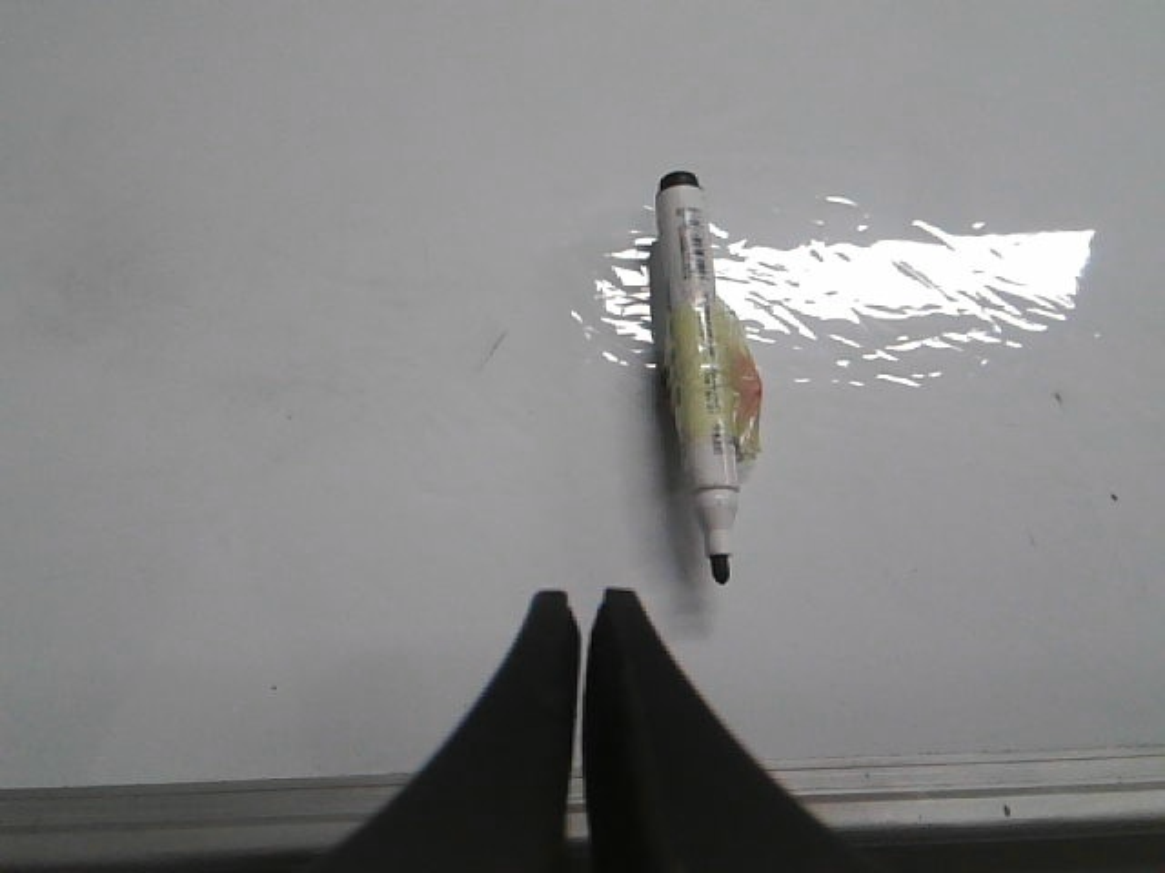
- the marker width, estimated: 0.7 in
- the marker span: 4.9 in
